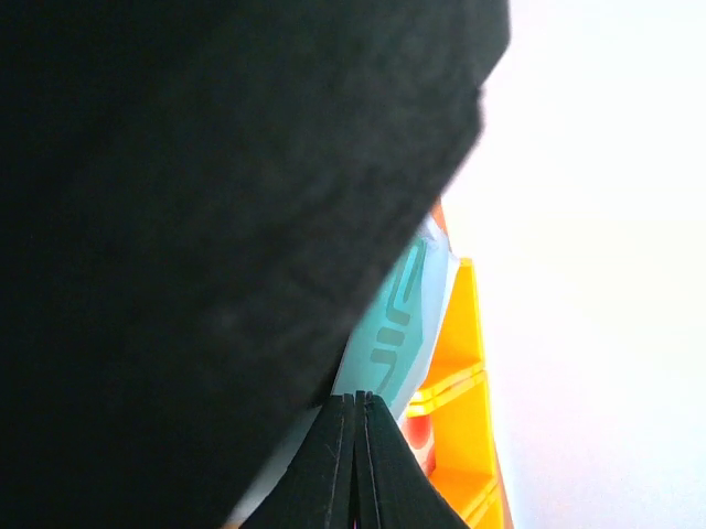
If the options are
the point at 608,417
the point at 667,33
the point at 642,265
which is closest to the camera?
the point at 667,33

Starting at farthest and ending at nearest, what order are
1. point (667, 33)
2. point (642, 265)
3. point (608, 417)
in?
point (608, 417) > point (642, 265) > point (667, 33)

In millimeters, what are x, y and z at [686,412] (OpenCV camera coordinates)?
(412, 185, 525)

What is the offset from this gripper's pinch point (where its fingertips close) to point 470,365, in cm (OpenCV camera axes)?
(12.1, 7.1, 34.0)

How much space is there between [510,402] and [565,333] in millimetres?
147

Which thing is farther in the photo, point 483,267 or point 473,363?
point 483,267

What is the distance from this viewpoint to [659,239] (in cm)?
49.3

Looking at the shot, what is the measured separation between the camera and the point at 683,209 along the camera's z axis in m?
0.474

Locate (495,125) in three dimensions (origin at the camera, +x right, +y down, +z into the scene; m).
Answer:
(0.190, -0.177, 0.562)

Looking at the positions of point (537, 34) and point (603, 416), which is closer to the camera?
point (537, 34)

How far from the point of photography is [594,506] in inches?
24.62

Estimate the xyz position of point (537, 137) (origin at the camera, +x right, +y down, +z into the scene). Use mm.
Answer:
(234, -155, 538)

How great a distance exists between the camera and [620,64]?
1.547ft

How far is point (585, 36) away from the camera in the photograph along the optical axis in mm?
484

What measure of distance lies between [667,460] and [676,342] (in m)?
0.166

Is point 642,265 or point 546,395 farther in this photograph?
point 546,395

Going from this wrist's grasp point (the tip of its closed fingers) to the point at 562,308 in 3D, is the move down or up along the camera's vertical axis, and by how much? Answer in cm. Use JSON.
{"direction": "down", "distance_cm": 2.9}

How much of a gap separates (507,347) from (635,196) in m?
0.263

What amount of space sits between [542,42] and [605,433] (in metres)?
0.517

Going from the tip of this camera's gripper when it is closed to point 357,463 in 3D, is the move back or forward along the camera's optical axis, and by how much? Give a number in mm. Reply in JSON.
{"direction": "back", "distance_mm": 25}

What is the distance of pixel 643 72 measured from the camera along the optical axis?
46.2cm

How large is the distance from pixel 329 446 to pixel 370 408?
1.5cm

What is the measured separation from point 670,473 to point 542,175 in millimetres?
419

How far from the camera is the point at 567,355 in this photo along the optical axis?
1.929 feet

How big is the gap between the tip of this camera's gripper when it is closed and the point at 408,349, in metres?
0.035

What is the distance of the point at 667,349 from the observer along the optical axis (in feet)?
1.699

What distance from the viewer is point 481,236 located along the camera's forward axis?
2.007ft
